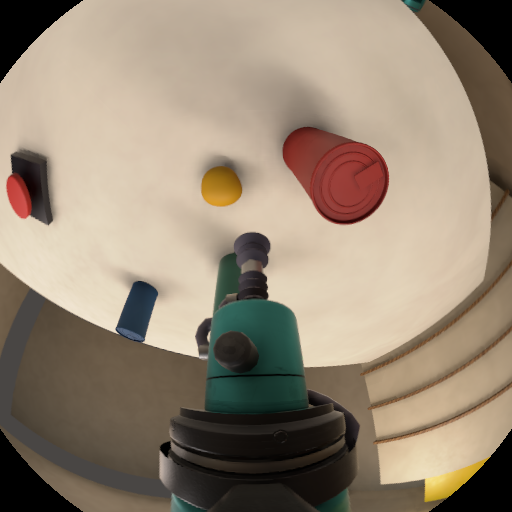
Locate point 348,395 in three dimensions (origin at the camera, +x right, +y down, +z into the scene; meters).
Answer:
(1.404, 2.118, 2.020)

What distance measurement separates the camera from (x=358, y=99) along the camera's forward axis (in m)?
0.148

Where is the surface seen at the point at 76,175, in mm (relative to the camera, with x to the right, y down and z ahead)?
(-294, -132, 182)

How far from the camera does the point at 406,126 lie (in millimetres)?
160

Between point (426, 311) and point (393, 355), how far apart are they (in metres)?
1.159

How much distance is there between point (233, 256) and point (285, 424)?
27.8 centimetres

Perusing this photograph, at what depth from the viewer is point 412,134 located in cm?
16.6

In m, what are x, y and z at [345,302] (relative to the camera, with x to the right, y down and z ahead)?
(0.242, 0.126, 0.453)

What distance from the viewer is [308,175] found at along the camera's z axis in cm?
12.2

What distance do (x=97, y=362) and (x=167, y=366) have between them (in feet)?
5.100

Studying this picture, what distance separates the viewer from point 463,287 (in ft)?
1.810

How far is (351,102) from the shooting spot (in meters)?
0.153

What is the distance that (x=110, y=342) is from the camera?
9.058ft

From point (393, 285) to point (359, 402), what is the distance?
2.693 metres

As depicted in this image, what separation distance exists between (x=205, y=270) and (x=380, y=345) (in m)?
1.162

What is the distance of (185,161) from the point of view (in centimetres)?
20.5

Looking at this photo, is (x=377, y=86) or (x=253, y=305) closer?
(x=253, y=305)

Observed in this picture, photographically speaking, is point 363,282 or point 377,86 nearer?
point 377,86

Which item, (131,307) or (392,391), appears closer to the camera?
(131,307)

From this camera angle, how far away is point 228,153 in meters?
0.203

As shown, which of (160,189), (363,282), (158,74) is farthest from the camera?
(363,282)

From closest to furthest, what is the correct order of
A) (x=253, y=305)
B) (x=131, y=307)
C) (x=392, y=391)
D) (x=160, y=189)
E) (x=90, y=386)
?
(x=253, y=305) < (x=160, y=189) < (x=131, y=307) < (x=392, y=391) < (x=90, y=386)

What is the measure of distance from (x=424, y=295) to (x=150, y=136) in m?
0.910
